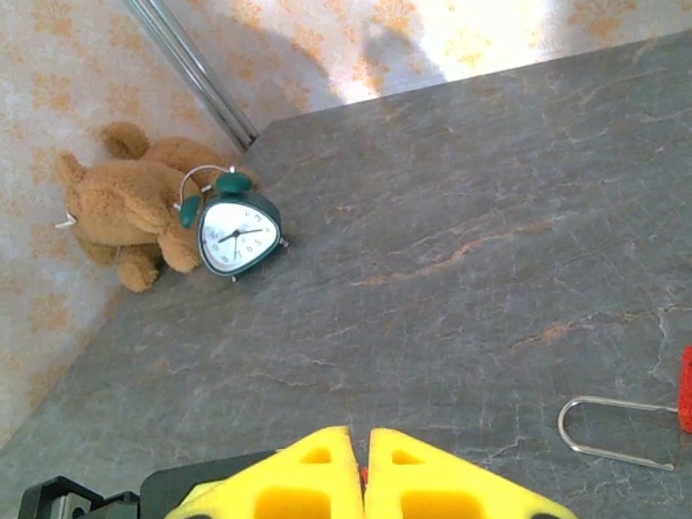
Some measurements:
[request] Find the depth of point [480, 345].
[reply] About 34.2 centimeters.
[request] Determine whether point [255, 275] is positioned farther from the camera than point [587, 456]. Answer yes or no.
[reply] Yes.
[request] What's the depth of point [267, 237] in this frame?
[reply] Roughly 53.0 centimeters.
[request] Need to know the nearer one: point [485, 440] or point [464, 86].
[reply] Point [485, 440], I think.
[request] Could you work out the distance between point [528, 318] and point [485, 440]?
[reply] The distance is about 8.8 centimeters.
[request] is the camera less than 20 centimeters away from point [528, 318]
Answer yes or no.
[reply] No.
